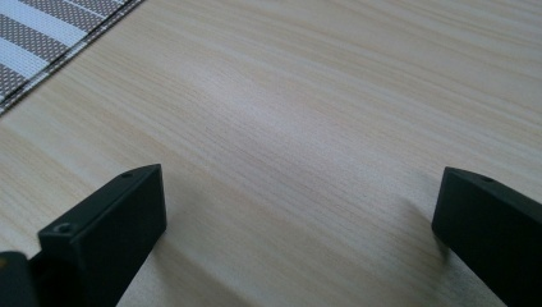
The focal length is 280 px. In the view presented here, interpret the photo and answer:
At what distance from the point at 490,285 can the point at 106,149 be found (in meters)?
0.13

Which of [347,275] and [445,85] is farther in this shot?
[445,85]

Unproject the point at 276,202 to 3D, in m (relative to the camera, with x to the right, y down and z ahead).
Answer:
(0.002, 0.018, 0.100)

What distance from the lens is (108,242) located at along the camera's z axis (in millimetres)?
54

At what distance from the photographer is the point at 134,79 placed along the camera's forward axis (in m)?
0.12

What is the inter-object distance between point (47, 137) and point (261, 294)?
104 mm

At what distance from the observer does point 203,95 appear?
12.1 cm

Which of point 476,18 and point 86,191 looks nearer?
point 86,191

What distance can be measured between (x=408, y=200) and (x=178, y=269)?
8.3 centimetres

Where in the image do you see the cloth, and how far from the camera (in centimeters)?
(44,32), 13.6 centimeters

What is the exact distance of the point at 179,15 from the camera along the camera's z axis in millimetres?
144

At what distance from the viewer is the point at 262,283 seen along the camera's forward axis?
0.09m

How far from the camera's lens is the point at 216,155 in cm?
10.8

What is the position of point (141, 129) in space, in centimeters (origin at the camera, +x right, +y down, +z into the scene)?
(-5.3, -1.0, 11.3)

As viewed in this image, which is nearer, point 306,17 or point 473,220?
point 473,220

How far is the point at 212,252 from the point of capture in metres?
0.09

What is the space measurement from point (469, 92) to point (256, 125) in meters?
0.10

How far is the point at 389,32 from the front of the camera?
0.457ft
